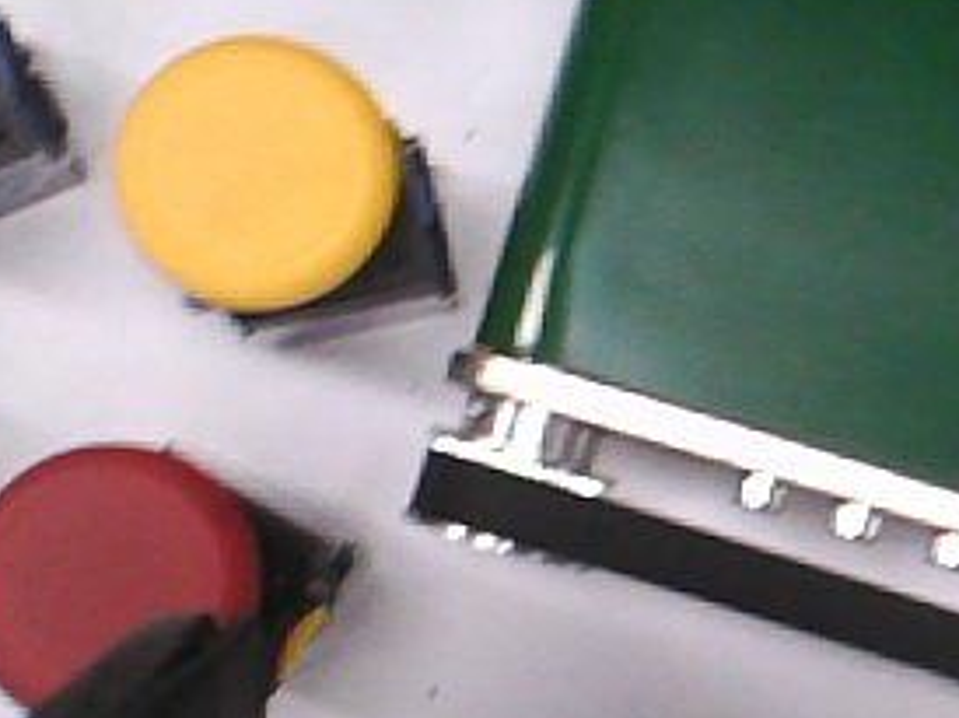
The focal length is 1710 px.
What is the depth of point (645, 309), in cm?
23.5
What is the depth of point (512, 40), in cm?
31.4
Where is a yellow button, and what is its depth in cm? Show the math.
Position in the image: (260, 173)
Endpoints: (157, 73), (355, 271)
Apparent span = sqrt((355 - 157)^2 + (271 - 73)^2) = 280 px
Actual span: about 3.8 cm
Distance = focal length * actual span / apparent span = 1710 * 3.8 / 280 = 23.2 cm
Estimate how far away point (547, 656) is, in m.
0.30
